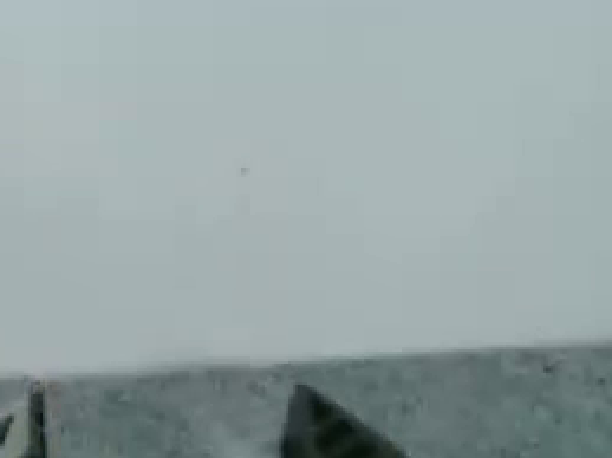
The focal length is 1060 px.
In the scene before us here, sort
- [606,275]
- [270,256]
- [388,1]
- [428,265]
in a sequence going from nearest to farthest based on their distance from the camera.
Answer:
[388,1] → [270,256] → [428,265] → [606,275]

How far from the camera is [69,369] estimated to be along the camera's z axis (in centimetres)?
49.1

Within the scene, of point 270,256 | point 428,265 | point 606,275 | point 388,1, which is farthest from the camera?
point 606,275

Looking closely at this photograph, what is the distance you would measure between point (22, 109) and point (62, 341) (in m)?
0.132

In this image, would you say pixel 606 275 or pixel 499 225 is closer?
pixel 499 225

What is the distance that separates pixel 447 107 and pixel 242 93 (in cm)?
10.5

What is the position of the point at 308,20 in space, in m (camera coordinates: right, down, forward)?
(0.001, -0.081, 0.420)

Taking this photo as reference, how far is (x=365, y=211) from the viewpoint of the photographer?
1.674 feet

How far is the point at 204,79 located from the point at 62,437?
174 millimetres

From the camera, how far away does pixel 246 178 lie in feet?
1.516

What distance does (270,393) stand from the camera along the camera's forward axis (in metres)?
0.537

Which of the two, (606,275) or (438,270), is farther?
(606,275)

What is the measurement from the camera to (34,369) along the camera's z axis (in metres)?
0.480

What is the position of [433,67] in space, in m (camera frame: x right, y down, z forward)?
(0.053, -0.068, 0.467)

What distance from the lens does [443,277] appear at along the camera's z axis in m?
0.571

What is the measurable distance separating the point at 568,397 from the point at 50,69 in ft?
1.230

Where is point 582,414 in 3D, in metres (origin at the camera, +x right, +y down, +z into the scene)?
(0.150, 0.103, 0.621)

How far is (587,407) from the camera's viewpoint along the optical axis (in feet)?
2.055

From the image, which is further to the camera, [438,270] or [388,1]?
[438,270]

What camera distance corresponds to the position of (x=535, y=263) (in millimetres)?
598

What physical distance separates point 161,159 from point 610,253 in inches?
11.72

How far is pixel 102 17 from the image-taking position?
0.376 meters

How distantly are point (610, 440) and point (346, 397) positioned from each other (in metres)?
0.156
